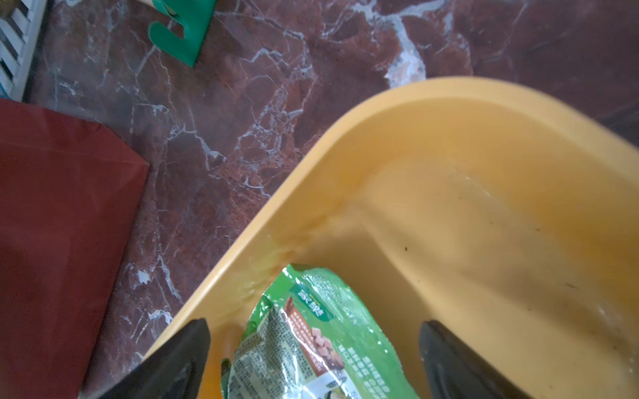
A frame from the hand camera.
fingertips → the shallow yellow plastic tub at (462, 197) - 4 inches
the green packet at (316, 349) vertical offset from gripper line, end-effector frame - 1 inch down
depth at the green packet at (316, 349) - 5 inches
